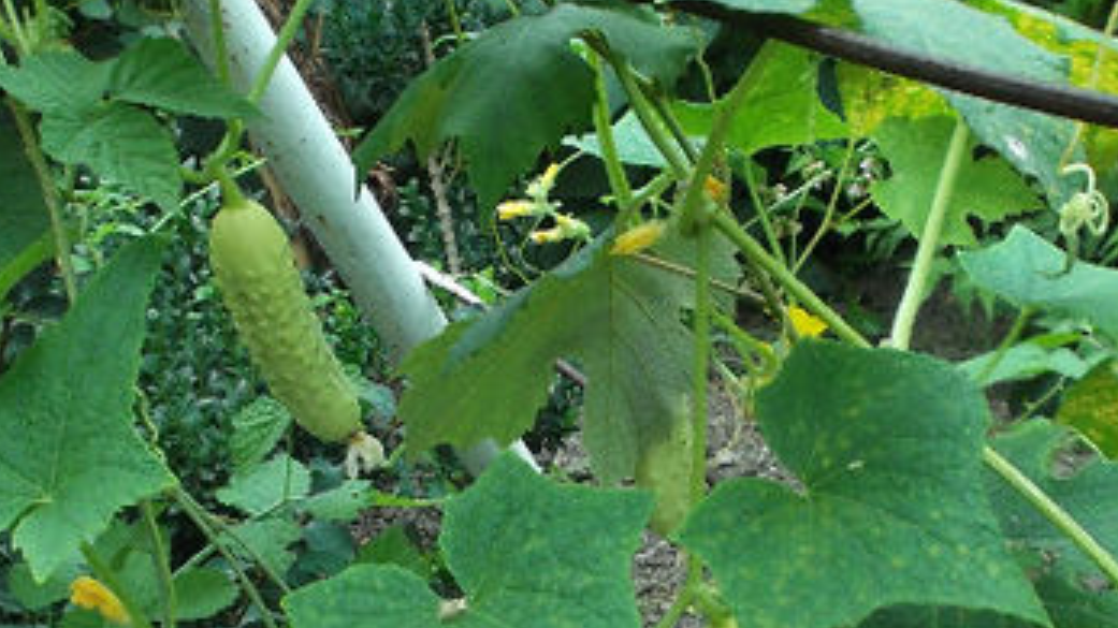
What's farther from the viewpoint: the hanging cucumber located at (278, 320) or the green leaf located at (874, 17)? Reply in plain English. I'd go with the hanging cucumber.
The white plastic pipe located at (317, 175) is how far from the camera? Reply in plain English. The white plastic pipe located at (317, 175) sits about 0.678 m away.
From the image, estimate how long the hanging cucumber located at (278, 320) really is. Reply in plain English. Around 0.100 m long.
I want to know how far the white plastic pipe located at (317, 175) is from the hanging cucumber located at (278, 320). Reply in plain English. Roughly 0.121 m in a straight line.
